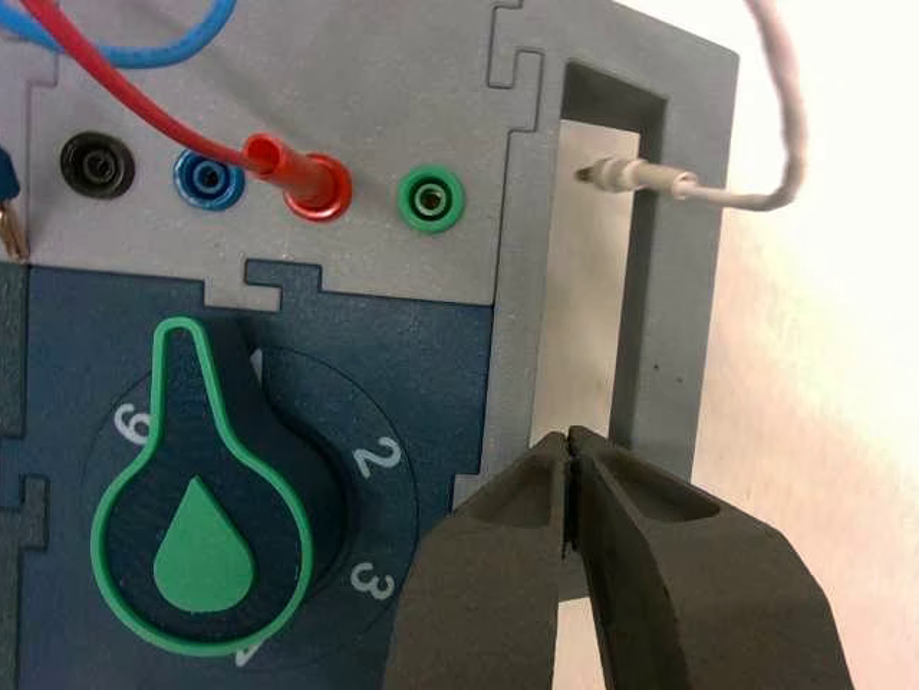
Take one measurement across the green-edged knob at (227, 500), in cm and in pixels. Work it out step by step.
Actual size ≈ 4.7 cm
Opposite edges: (178, 652), (262, 395)
Size in pixels = √((262 − 178)² + (652 − 395)²) = 270 px
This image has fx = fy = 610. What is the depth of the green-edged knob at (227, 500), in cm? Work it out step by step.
Depth = focal length × actual size / size in pixels = 610 × 4.7 / 270 = 10.6 cm
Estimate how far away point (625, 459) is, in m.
0.115
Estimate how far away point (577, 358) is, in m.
0.210
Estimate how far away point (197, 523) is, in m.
0.106
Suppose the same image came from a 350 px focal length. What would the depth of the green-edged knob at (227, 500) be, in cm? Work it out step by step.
Depth = focal length × actual size / size in pixels = 350 × 4.7 / 270 = 6.1 cm
